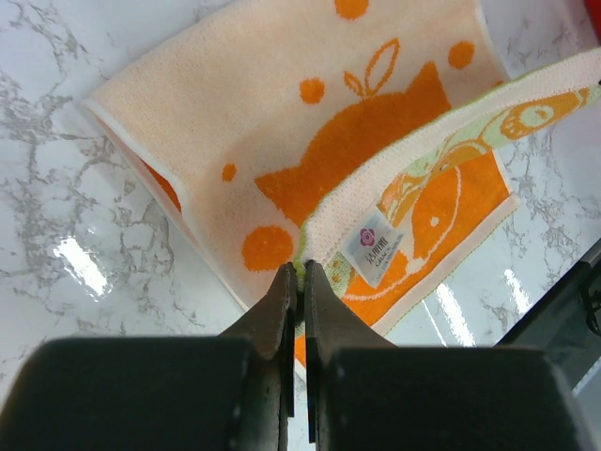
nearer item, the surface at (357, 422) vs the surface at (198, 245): The surface at (357, 422).
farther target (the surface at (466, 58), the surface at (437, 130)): The surface at (466, 58).
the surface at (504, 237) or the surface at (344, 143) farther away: The surface at (504, 237).
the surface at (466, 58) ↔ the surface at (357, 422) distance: 322 millimetres.
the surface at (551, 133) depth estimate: 341 millimetres.
